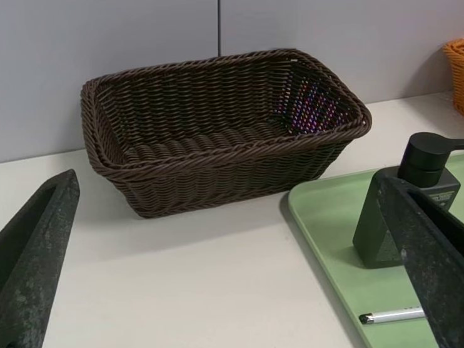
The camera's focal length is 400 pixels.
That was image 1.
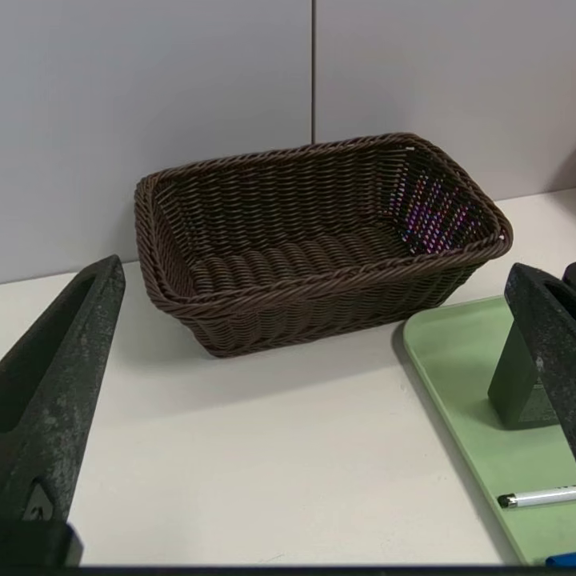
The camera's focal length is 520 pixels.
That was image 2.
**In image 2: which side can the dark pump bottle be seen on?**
Right

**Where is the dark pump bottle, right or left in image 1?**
Right

